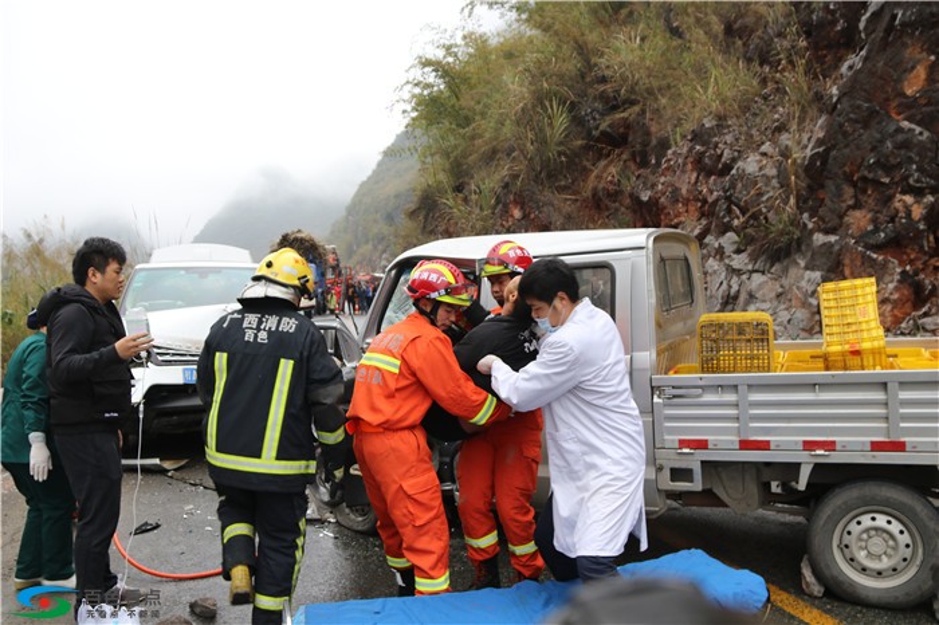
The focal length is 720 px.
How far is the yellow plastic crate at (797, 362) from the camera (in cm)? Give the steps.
Opposite edges: (775, 362), (824, 360)
Real size ≈ 32.1 cm
Size in pixels = sqrt((824 - 775)^2 + (362 - 360)^2) = 49 px
Depth = focal length * real size / size in pixels = 720 * 32.1 / 49 = 471.7 cm
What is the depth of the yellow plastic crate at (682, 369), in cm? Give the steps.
Opposite edges: (669, 371), (699, 370)
Real size ≈ 19.0 cm
Size in pixels = sqrt((699 - 669)^2 + (371 - 370)^2) = 30 px
Depth = focal length * real size / size in pixels = 720 * 19.0 / 30 = 456.0 cm
